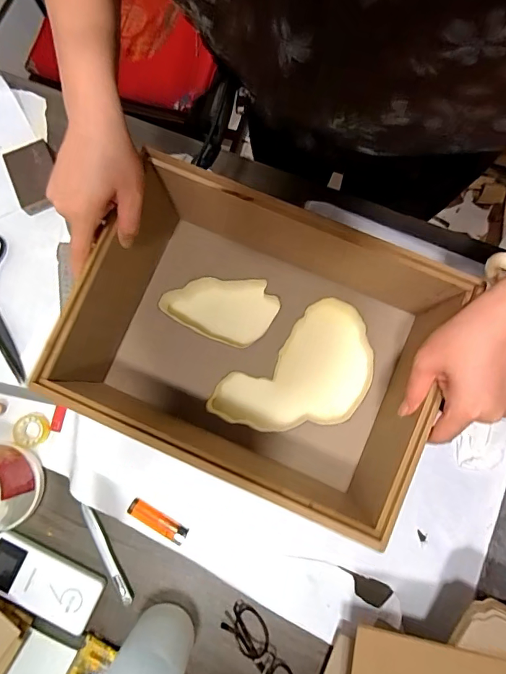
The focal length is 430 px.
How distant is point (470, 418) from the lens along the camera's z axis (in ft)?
1.067

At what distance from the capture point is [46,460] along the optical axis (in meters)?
0.573

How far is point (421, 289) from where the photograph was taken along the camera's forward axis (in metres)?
0.470

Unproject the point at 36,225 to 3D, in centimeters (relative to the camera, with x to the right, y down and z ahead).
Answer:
(-32.3, -16.7, 63.8)

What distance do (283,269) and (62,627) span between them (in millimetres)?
516

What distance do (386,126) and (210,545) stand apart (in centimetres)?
51.0

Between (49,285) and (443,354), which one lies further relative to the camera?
(49,285)

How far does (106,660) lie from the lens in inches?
20.36

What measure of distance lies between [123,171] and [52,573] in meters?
0.491

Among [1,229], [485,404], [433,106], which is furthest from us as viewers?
[1,229]

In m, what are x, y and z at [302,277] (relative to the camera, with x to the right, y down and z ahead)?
(0.060, -0.072, 0.522)

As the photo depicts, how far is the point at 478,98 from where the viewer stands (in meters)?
0.236

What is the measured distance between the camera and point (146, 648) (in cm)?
45.1

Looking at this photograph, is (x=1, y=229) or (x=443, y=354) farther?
(x=1, y=229)

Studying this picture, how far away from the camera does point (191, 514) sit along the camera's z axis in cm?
56.4

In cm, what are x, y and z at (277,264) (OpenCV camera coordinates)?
(3.0, -8.9, 52.3)

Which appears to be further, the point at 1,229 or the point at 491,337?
the point at 1,229

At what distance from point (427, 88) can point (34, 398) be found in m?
0.578

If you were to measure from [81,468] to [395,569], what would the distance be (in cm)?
41.8

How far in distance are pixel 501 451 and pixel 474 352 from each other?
0.295 meters

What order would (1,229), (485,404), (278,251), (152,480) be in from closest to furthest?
1. (485,404)
2. (278,251)
3. (152,480)
4. (1,229)

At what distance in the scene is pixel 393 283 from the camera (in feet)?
1.589

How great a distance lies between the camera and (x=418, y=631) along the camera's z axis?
515 mm
